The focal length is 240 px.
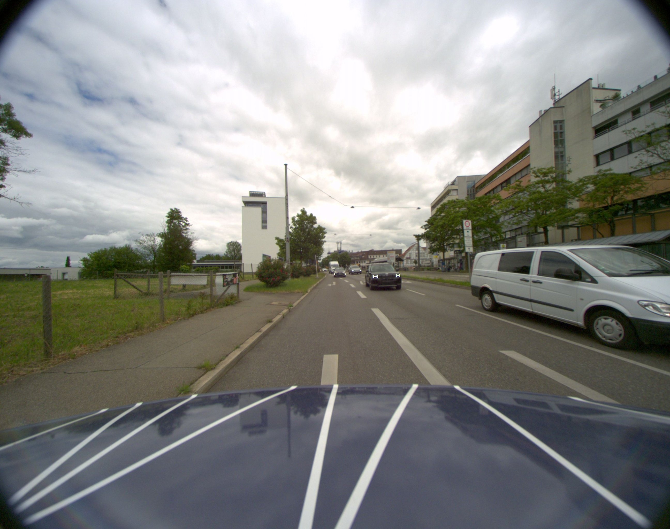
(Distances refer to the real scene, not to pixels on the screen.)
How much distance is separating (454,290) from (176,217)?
56785mm

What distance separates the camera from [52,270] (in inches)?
1587

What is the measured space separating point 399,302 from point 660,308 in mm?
6884

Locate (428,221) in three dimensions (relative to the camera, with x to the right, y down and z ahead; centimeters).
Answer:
(1753, -862, 4470)

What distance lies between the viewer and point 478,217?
3582cm

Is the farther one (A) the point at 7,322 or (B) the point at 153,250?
(B) the point at 153,250

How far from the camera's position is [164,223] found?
154ft

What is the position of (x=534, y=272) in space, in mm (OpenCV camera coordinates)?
(5266, 141, 6265)

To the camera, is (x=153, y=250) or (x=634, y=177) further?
(x=153, y=250)

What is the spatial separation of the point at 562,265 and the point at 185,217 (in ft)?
202

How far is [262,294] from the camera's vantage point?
45.2 ft

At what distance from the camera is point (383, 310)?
8.65 metres

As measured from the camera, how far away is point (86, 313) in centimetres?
733

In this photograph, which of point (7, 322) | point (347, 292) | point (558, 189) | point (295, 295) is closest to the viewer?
point (7, 322)

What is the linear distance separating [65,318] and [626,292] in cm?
1349

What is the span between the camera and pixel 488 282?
23.3 feet

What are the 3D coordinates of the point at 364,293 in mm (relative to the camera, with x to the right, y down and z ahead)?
(1681, 1559, 13866)

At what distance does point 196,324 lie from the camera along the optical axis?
658 cm

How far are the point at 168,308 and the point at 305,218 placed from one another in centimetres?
2195

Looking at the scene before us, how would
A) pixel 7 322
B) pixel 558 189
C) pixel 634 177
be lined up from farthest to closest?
pixel 558 189 > pixel 634 177 > pixel 7 322

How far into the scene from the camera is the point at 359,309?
901 cm

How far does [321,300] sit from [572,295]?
9.05 m

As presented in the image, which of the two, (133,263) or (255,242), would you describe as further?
(255,242)
